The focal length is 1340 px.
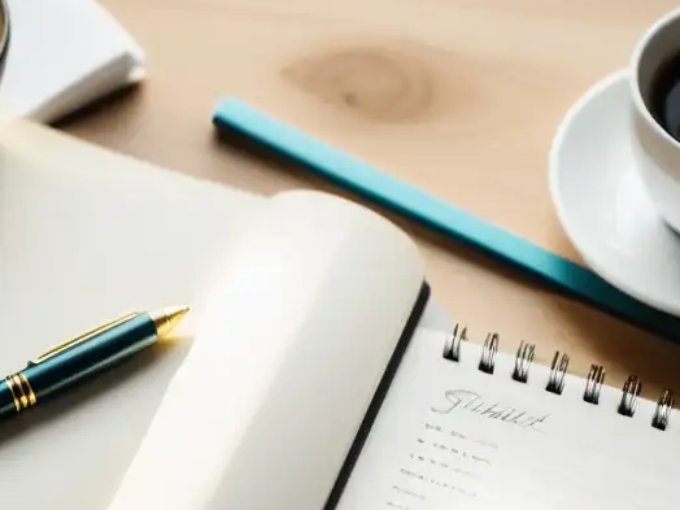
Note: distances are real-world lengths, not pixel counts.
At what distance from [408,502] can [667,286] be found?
0.57 ft

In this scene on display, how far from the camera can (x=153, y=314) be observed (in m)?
0.60

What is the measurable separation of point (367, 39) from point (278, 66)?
0.06 m

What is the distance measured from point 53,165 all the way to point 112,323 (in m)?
0.12

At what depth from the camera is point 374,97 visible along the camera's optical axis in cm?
74

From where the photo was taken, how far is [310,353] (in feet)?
1.92

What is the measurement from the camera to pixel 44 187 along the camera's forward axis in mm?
670

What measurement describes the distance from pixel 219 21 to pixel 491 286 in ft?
0.76

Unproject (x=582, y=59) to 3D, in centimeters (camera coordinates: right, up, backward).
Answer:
(13, 11, -76)

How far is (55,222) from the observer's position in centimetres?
66

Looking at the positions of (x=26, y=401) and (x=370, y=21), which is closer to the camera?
(x=26, y=401)

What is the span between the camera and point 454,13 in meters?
0.78

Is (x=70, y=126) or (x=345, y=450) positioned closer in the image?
(x=345, y=450)

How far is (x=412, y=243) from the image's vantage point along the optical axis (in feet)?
2.11

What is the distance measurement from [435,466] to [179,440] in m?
0.11

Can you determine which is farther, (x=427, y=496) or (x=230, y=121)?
(x=230, y=121)

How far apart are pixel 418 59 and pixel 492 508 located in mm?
288

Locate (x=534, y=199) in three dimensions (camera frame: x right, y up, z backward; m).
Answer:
(0.10, 0.03, -0.70)

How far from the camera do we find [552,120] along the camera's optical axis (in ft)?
2.39

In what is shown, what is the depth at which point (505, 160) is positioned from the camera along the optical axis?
2.34ft

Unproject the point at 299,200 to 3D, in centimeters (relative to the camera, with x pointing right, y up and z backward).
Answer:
(-2, 3, -64)
